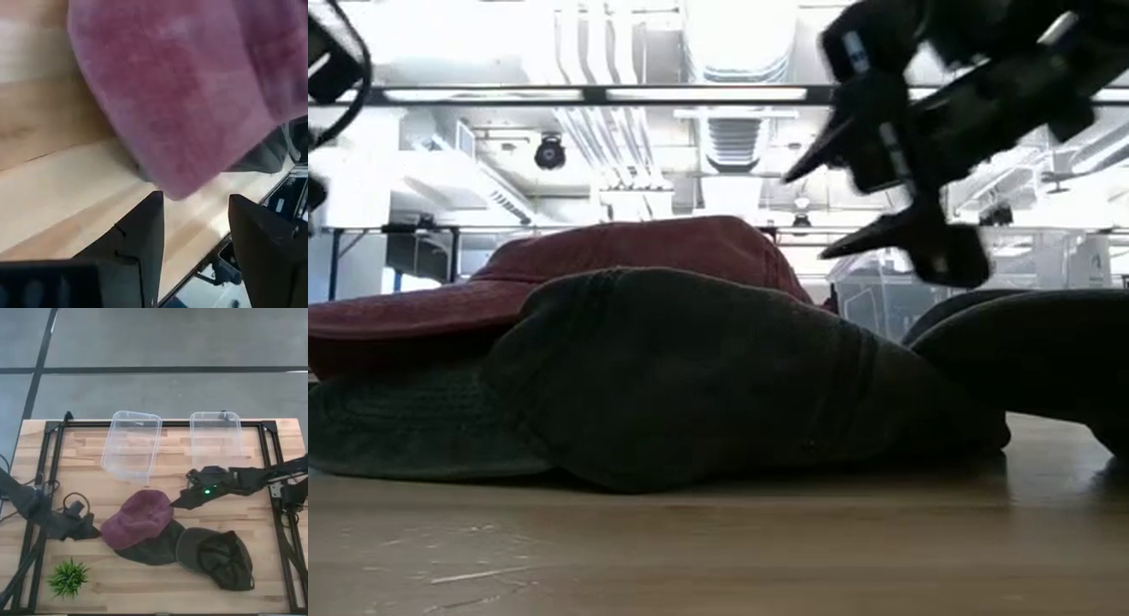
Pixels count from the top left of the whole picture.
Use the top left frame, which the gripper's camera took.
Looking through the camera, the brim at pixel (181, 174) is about 18cm away.
